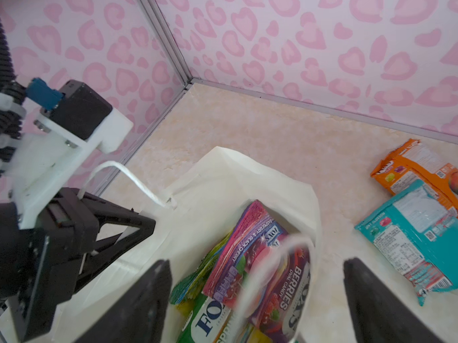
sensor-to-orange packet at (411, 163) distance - 42.5 cm
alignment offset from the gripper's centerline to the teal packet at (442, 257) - 28.3 cm right and 20.4 cm down
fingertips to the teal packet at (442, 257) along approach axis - 16.3 cm
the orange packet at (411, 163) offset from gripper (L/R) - 30.1 cm right
